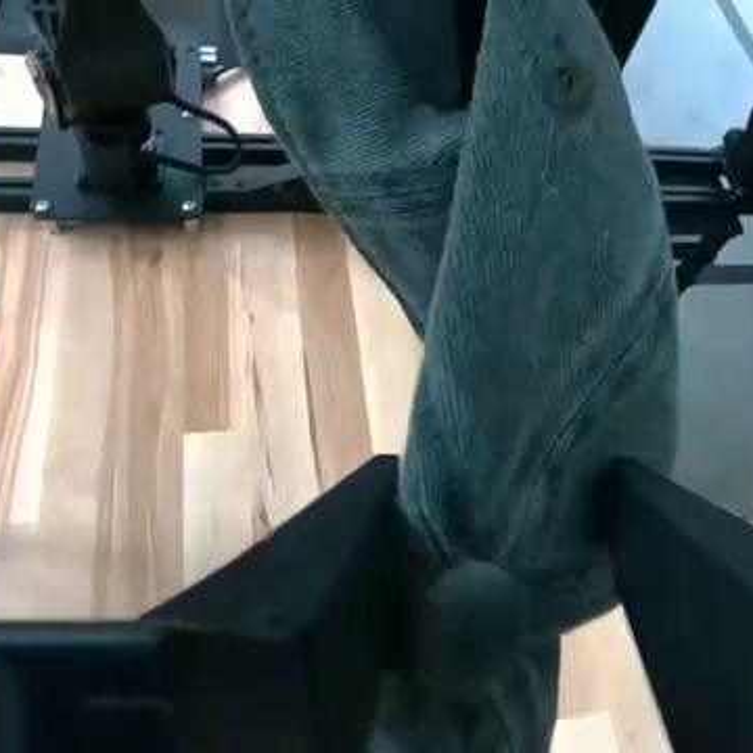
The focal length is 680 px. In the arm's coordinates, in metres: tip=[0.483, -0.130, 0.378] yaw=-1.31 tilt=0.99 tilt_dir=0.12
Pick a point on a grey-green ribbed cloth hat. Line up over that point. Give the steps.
Grey-green ribbed cloth hat: pixel (536, 293)
Spot straight below the gripper: (508, 500)
Gap right in the picture ≈ -0.004 m
Gap up in the picture ≈ 0.017 m
Picture right, in the arm's axes = (cos(yaw), sin(yaw)) = (cos(-1.31), sin(-1.31)) = (0.258, -0.966)
Picture up, in the arm's axes = (-sin(yaw), cos(yaw)) = (0.966, 0.258)
Move = gap right × picture right + gap up × picture up = -0.004 × (0.258, -0.966) + 0.017 × (0.966, 0.258) = (0.015, 0.008) m
New position = tip + move = (0.483, -0.130) + (0.015, 0.008) = (0.498, -0.122) m
Distance to move = √(0.015² + 0.008²) = 0.017 m
Lined up to begin with (within 0.02 m)? 0.017 < 0.02, so yes
